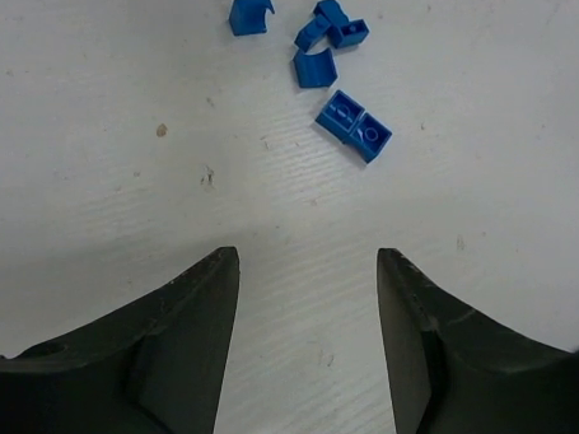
To approach the small blue lego seen at [247, 15] from the side facing the blue brick seen at [344, 111], do I come in from the right or left, in the camera view?
Answer: right
Would sliding the small blue lego seen at [247, 15] leftward in the image start closing the horizontal gap to the blue brick seen at [344, 111]?
Answer: no
